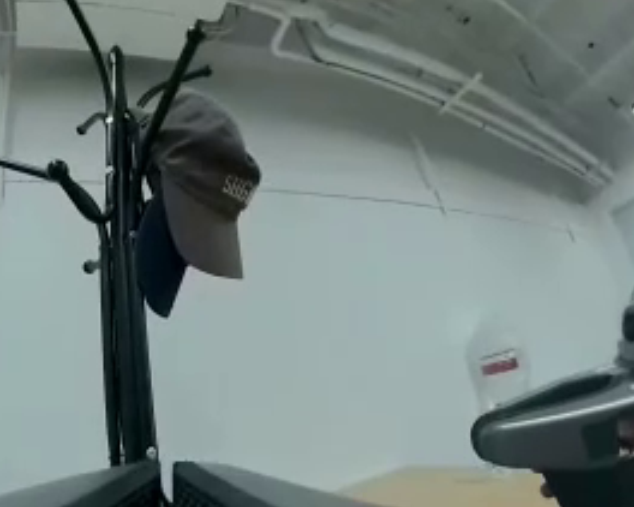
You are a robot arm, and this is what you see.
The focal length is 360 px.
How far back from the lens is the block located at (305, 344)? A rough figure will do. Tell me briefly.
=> The camera can't see the block from here.
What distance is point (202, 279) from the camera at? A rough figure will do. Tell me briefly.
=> Close to 1.4 m.
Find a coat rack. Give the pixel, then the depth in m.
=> (116, 311), 0.3 m
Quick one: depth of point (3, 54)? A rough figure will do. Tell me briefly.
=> It's roughly 1.3 m from the lens.
